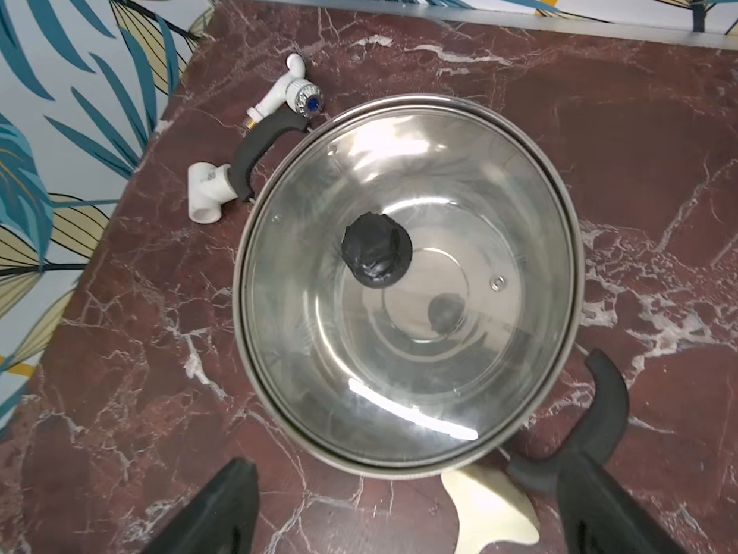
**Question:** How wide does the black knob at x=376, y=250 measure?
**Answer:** 42 mm

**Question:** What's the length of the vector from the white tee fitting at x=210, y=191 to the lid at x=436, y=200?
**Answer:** 267 mm

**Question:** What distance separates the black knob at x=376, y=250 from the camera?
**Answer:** 252 mm

